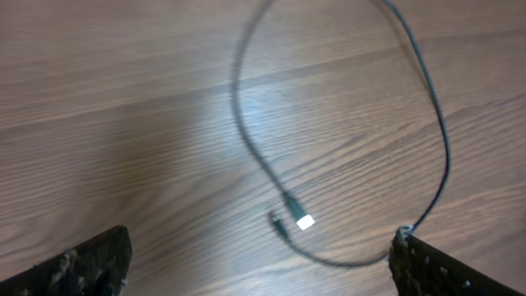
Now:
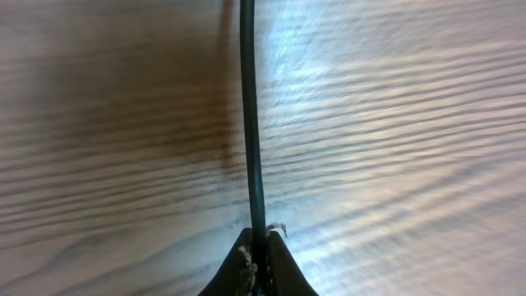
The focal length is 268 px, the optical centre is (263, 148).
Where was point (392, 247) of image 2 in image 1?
[333, 178]
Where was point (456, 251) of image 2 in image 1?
[363, 179]
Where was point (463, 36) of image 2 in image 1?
[337, 91]
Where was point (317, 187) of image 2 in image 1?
[296, 151]
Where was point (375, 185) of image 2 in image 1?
[319, 149]
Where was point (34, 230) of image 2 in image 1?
[187, 176]
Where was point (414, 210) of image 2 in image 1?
[338, 159]
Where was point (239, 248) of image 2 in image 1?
on the gripper
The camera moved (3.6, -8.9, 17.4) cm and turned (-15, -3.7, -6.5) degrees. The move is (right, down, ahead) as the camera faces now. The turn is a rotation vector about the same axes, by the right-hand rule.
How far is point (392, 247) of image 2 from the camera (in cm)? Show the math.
Same point in image 1: (333, 178)
Lens distortion: small
Without the rotation = (333, 178) rotated by (15, 3.7, 6.5) degrees = (352, 116)
Disparity in y = 116 − 247 = -131 px
Pixels from centre = 116 − 148 = -32 px
Depth = (focal length × move down − pixels from centre × move ahead) ÷ disparity = (268 × (-8.9) − (-32) × 17.4) ÷ (-131) = (-2385.2 − (-556.8)) ÷ (-131) = -1828.4 ÷ (-131) = 14.0 cm
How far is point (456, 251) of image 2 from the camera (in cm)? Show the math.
Same point in image 1: (363, 179)
Lens distortion: small
Without the rotation = (363, 179) rotated by (15, 3.7, 6.5) degrees = (383, 121)
Disparity in y = 121 − 251 = -130 px
Pixels from centre = 121 − 148 = -27 px
Depth = (focal length × move down − pixels from centre × move ahead) ÷ disparity = (268 × (-8.9) − (-27) × 17.4) ÷ (-130) = (-2385.2 − (-469.8)) ÷ (-130) = -1915.4 ÷ (-130) = 14.7 cm
